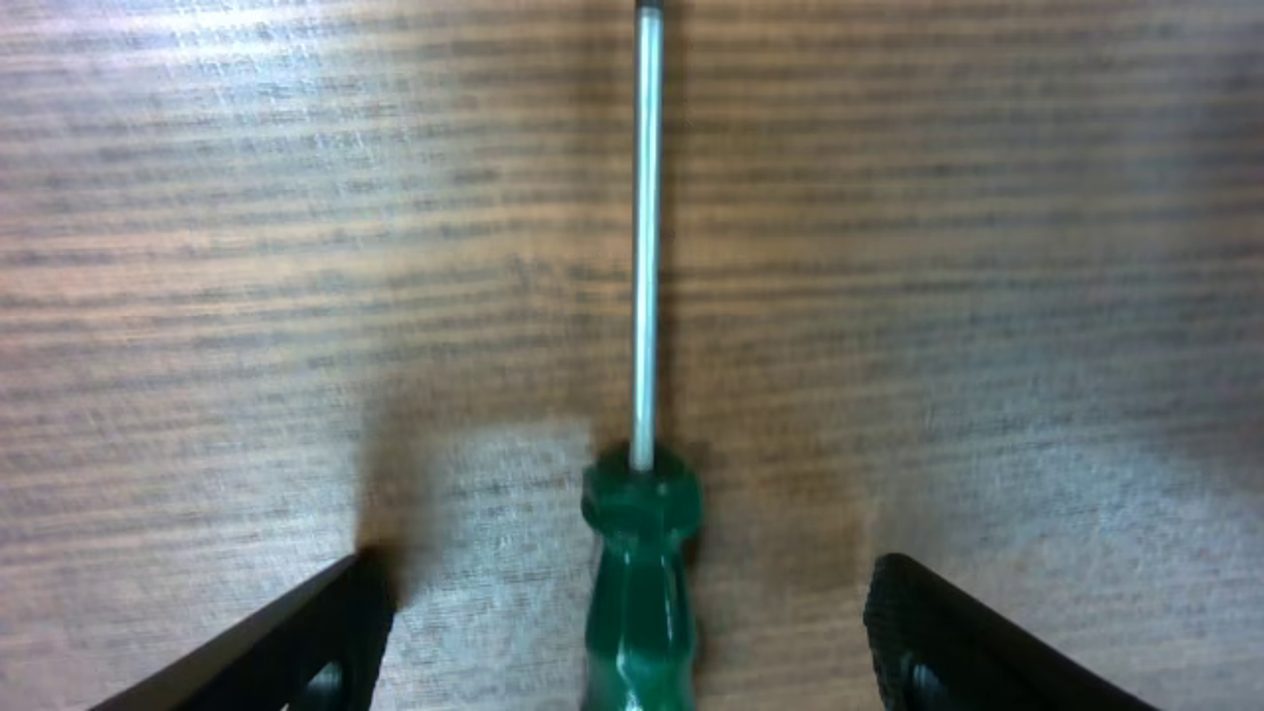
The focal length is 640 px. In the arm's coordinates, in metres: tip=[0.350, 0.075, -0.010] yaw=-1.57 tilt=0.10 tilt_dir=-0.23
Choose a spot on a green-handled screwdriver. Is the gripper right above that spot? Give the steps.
Green-handled screwdriver: at (642, 492)
Spot straight below the gripper: (626, 584)
Error right in the picture ≈ 0.002 m
Error up in the picture ≈ 0.021 m
Picture right, in the arm's axes = (cos(yaw), sin(yaw)) = (cos(-1.57), sin(-1.57)) = (0.001, -1.000)
Picture up, in the arm's axes = (-sin(yaw), cos(yaw)) = (1.000, 0.001)
Move = error right × picture right + error up × picture up = 0.002 × (0.001, -1.000) + 0.021 × (1.000, 0.001) = (0.021, -0.002) m
New position = tip + move = (0.350, 0.075) + (0.021, -0.002) = (0.371, 0.073) m
Distance to move = √(0.021² + (-0.002)²) = 0.021 m
Lined up (within 0.02 m)? 0.021 ≥ 0.02, so no
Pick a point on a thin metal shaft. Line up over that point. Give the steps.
Thin metal shaft: at (652, 346)
Spot straight below the gripper: (626, 584)
Error right in the picture ≈ 0.003 m
Error up in the picture ≈ 0.037 m
Picture right, in the arm's axes = (cos(yaw), sin(yaw)) = (cos(-1.57), sin(-1.57)) = (0.001, -1.000)
Picture up, in the arm's axes = (-sin(yaw), cos(yaw)) = (1.000, 0.001)
Move = error right × picture right + error up × picture up = 0.003 × (0.001, -1.000) + 0.037 × (1.000, 0.001) = (0.037, -0.003) m
New position = tip + move = (0.350, 0.075) + (0.037, -0.003) = (0.387, 0.072) m
Distance to move = √(0.037² + (-0.003)²) = 0.037 m
Lined up already (within 0.02 m)? 0.037 ≥ 0.02, so no
